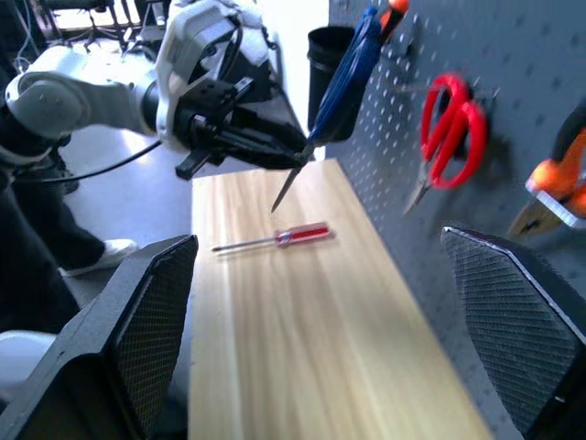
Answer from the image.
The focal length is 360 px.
* **distance camera to the screwdriver @ column 279, row 238:** 557 mm.
* **lens-to-pixel column 511, row 407 distance:** 74 mm.
